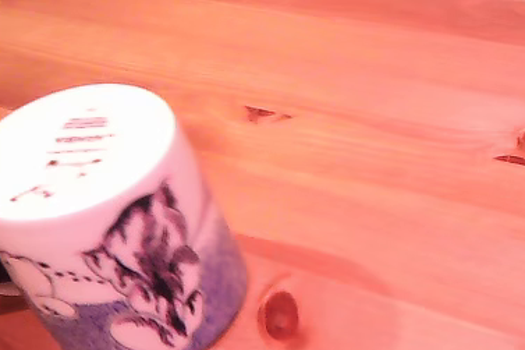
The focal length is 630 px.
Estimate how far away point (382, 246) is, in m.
0.283
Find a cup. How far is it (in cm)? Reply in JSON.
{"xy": [87, 193], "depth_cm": 19.9}
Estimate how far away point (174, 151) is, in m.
0.215
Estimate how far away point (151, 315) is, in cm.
23.0
